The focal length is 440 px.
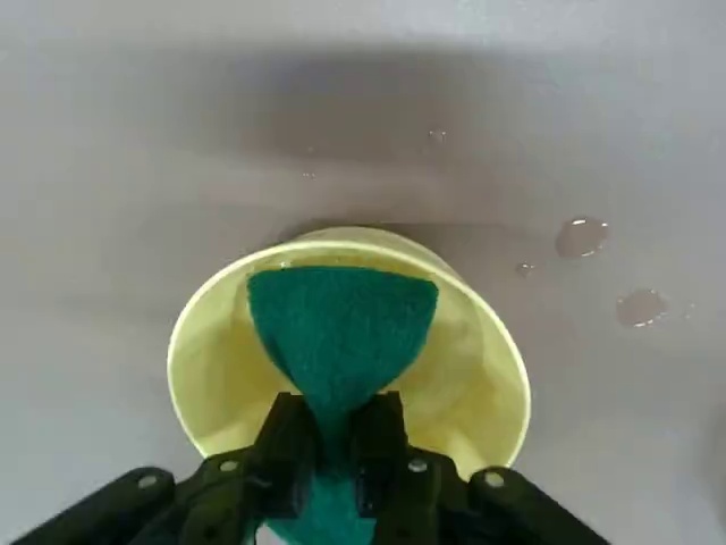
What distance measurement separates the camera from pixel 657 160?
14.5 centimetres

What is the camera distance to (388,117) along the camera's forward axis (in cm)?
14.8

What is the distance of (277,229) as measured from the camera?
0.169 metres

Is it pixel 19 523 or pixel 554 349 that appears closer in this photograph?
pixel 554 349

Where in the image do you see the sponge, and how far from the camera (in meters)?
(342, 324), 0.131 meters

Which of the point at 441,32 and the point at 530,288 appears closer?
the point at 441,32

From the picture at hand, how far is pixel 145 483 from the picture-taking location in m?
0.094

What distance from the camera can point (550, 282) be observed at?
0.547 ft

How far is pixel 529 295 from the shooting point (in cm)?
17.0

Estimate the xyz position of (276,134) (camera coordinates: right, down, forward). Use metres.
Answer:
(-0.032, -0.050, 0.154)

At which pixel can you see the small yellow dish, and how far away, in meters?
(477, 375), 0.168 meters

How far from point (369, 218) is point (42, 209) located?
0.434 ft

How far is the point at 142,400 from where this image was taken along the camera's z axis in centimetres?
21.4

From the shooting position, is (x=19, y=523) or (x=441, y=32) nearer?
(x=441, y=32)

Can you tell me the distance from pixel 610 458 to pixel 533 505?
5.52 inches

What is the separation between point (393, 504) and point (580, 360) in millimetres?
123

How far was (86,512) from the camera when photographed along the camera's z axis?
85mm

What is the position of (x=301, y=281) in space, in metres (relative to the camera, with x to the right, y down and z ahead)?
(-0.020, 0.001, 0.135)

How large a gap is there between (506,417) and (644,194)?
9.0 centimetres
